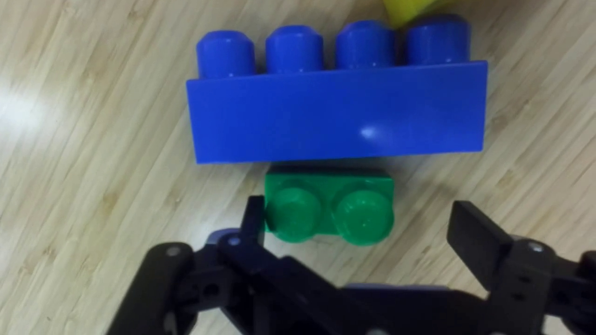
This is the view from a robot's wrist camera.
> Please tell me whether the green LEGO block seen at (329, 204) or the spot at pixel (375, 292) is farther from the camera. Return JSON.
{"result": "green LEGO block seen at (329, 204)"}
> What distance is the long blue brick seen at (337, 111) from the camera at, in centimetres? Return JSON.
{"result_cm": 14.2}
> I need to know which of the spot at pixel (290, 213) and the spot at pixel (63, 145) is farther from the camera. Return JSON.
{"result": "spot at pixel (63, 145)"}
> The spot at pixel (384, 143) — depth, in centimetres? Return JSON.
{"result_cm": 14.5}
> Does the spot at pixel (72, 15) lie farther from the camera than the spot at pixel (254, 103)? Return JSON.
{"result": true}
> The green LEGO block seen at (329, 204) to the long blue brick seen at (337, 111), how far, in centimetres? Return JSON.
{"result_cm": 4.4}
